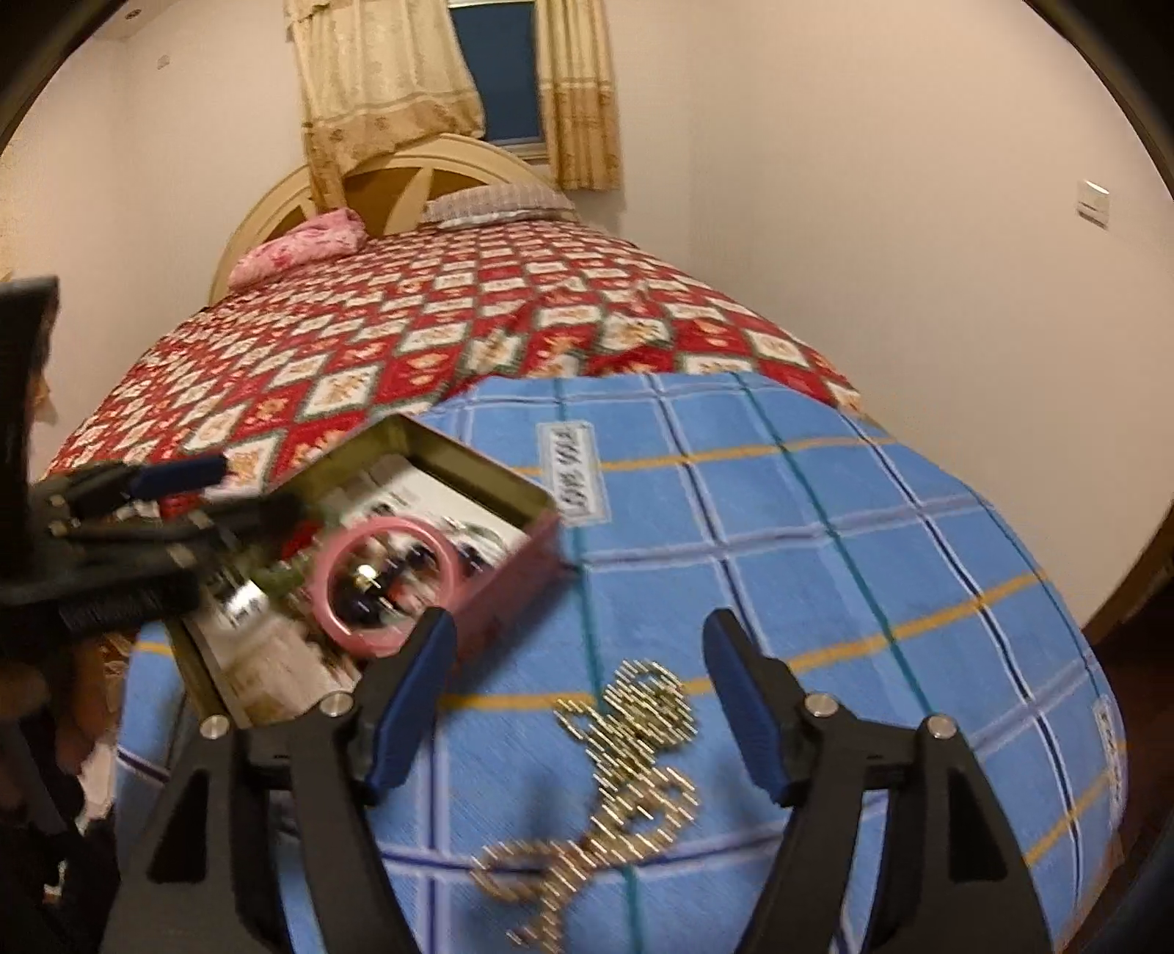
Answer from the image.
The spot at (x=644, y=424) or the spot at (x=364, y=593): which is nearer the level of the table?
spot at (x=644, y=424)
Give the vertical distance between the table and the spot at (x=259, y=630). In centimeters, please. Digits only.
1.7
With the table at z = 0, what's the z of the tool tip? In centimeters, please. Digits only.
7.8
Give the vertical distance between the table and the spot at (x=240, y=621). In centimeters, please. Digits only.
1.9
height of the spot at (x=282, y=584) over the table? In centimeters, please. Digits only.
3.6
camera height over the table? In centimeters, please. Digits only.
19.3
